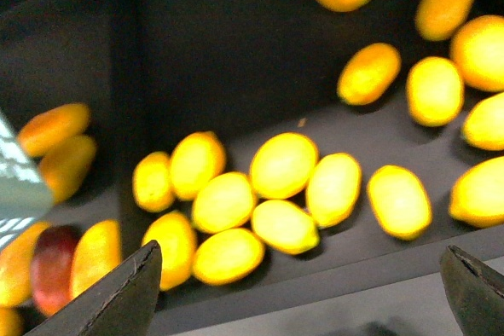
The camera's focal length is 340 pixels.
the mango seen at column 96, row 256 left-right relation to gripper: left
in-hand camera vertical offset from the gripper's centerline to the mango seen at column 96, row 256: 7.9 inches down
the lemons seen at column 283, row 164 separation from fingertips: 10.4 inches
